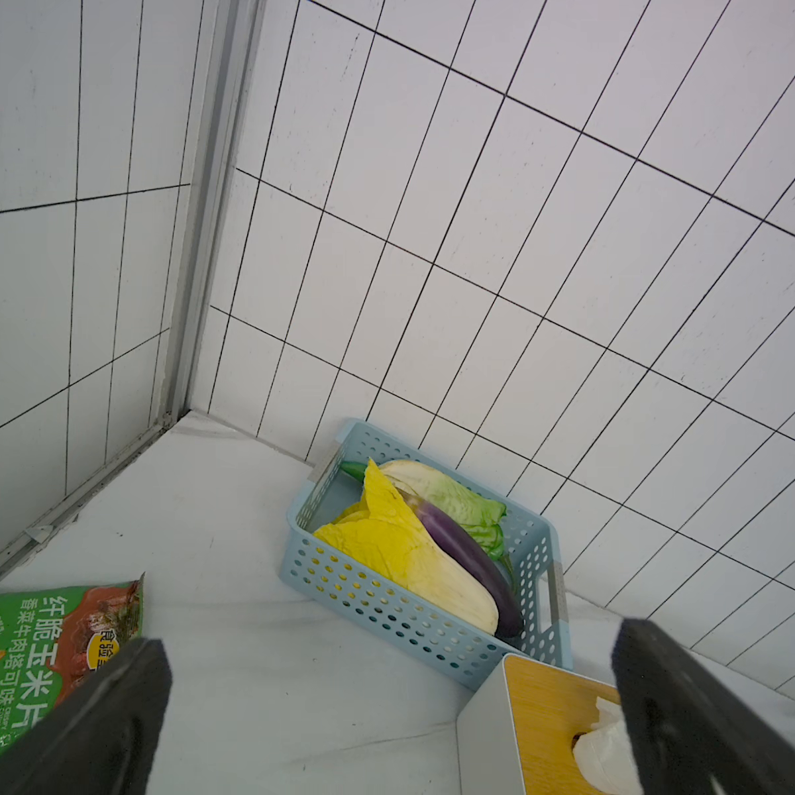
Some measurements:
Suppose another picture is butted against this photo's right edge. Is the green snack bag at [0, 652] nearer that shared border than the opposite edge?
no

If I tell the robot to shift its gripper leftward in the camera frame, will that help it reach the tissue at [601, 749]?
no

